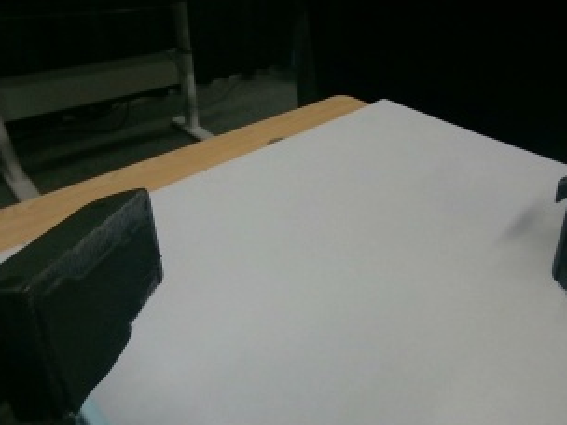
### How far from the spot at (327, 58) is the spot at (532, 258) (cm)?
109

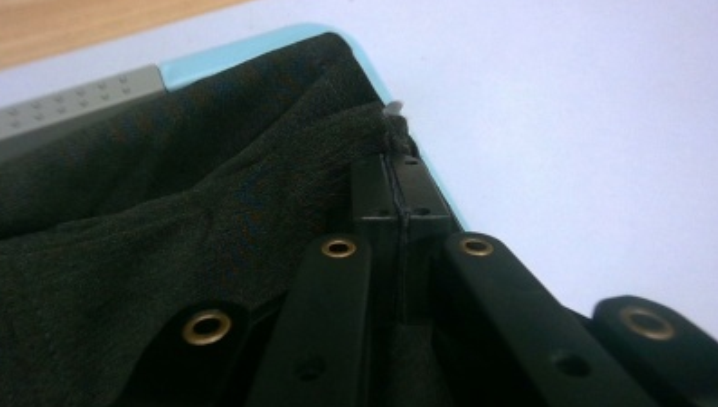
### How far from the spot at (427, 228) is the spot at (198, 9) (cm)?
23

